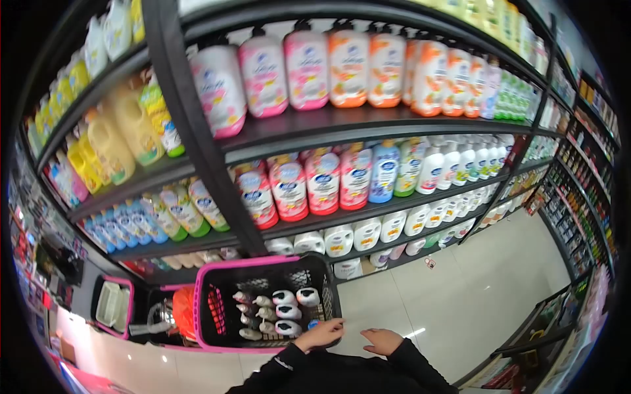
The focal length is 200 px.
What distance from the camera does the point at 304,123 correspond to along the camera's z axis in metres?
0.513

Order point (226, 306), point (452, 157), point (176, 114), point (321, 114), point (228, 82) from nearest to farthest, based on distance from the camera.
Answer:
point (176, 114)
point (228, 82)
point (321, 114)
point (452, 157)
point (226, 306)

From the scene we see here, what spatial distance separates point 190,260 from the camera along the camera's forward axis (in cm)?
80.6

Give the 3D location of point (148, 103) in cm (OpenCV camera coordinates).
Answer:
(-36.6, -21.1, 28.2)

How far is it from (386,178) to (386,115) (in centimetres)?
20.4

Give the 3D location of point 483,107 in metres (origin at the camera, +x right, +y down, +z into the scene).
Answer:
(0.556, -0.312, 0.451)

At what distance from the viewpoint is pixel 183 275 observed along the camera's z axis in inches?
37.33

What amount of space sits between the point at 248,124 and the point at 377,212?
1.821ft

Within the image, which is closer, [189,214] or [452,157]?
[189,214]

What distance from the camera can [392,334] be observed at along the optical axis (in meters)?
0.381

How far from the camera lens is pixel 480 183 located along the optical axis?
77.9 cm

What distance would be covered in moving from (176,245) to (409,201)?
37.97 inches

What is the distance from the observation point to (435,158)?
630 millimetres

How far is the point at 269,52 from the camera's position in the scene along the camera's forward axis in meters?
0.363

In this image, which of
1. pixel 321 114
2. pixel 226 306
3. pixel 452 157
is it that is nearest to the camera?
pixel 321 114

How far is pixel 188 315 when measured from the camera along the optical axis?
64.1 centimetres

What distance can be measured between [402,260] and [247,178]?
1.199 m

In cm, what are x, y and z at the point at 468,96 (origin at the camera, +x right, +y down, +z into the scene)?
(45.9, -31.7, 42.6)

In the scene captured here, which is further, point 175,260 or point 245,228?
point 175,260

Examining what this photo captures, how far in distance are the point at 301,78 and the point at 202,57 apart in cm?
24.3

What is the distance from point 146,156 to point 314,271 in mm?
739

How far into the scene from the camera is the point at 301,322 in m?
0.950

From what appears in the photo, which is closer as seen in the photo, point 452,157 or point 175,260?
point 452,157
